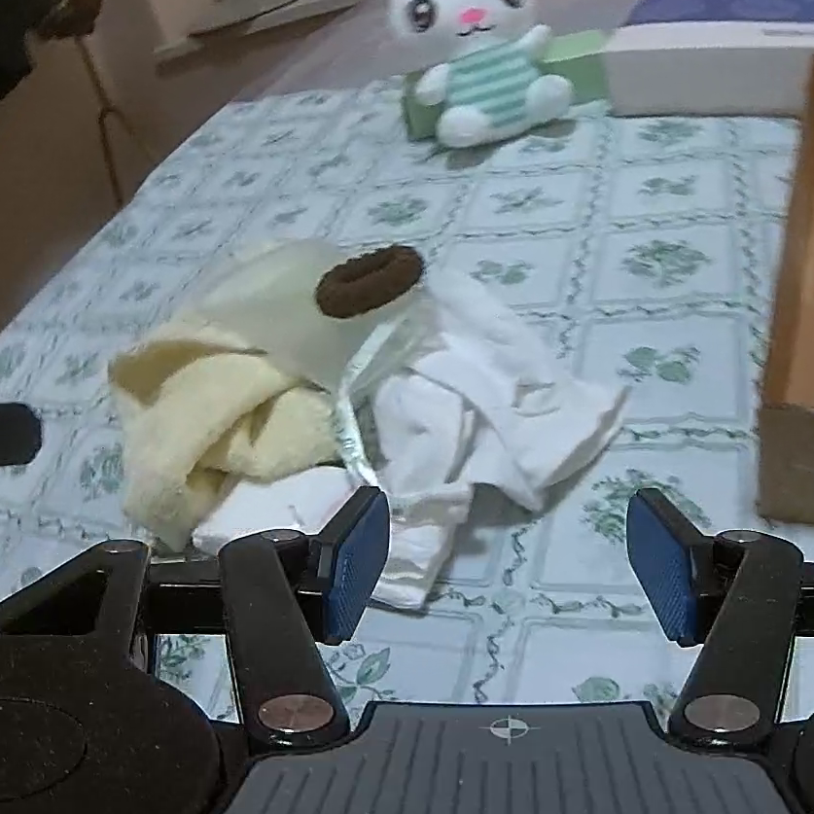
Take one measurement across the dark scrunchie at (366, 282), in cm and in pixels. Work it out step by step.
Physical size ≈ 5.3 cm
Edges: (316, 302), (422, 261)
Size in the image = √((422 − 316)² + (302 − 261)²) = 114 px
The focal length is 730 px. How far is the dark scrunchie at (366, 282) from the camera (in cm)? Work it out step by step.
Distance from the camera = focal length × physical size ÷ size in the image = 730 × 5.3 ÷ 114 = 33.9 cm
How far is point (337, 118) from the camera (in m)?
0.722
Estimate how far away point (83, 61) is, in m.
1.406
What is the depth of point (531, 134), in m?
0.591
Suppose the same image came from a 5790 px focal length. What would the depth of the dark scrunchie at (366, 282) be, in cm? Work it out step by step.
Distance from the camera = focal length × physical size ÷ size in the image = 5790 × 5.3 ÷ 114 = 269.2 cm
